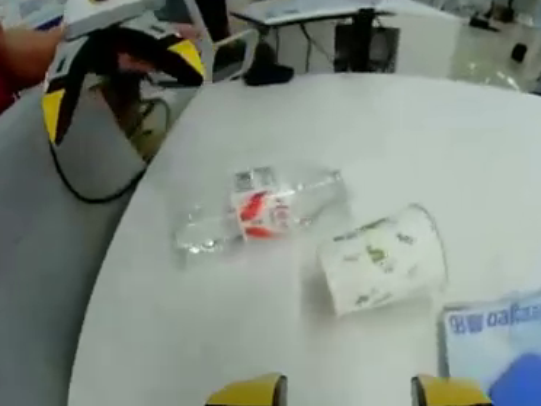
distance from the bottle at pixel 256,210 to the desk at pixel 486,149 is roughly 34 cm
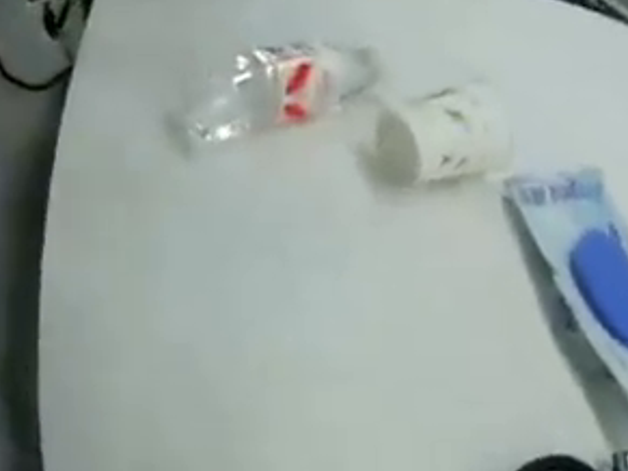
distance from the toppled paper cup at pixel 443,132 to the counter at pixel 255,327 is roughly 17 cm
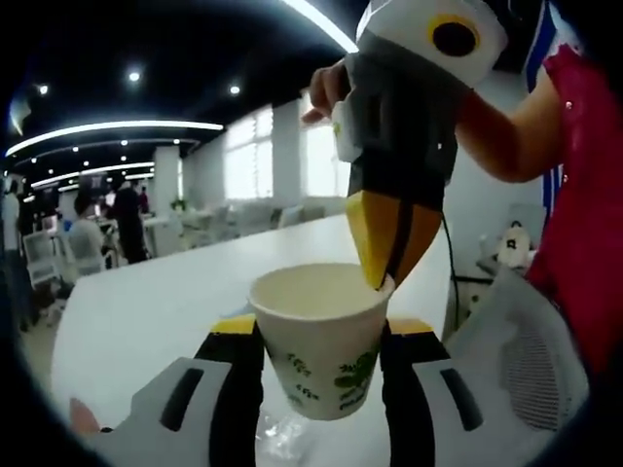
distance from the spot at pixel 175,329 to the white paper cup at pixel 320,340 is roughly 47 cm
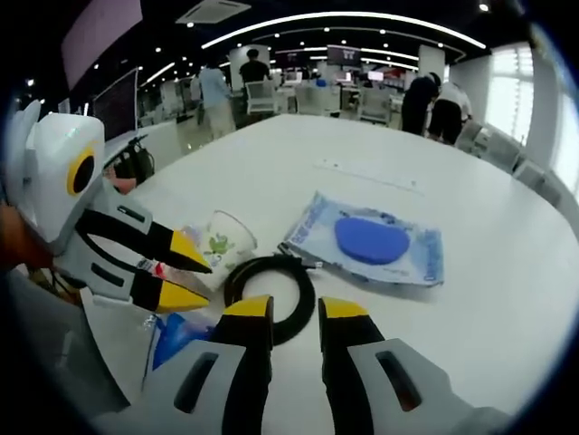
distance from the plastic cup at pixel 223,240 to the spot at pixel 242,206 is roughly 15 cm
